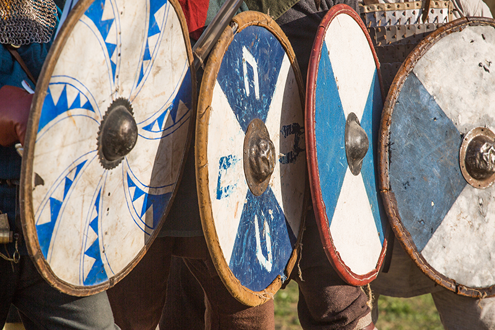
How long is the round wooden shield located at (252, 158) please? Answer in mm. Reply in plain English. Measured end to end, the round wooden shield located at (252, 158) is approximately 830 mm.
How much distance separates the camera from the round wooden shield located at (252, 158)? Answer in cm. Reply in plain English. The z-distance from the camera to the round wooden shield located at (252, 158) is 192.8 cm.
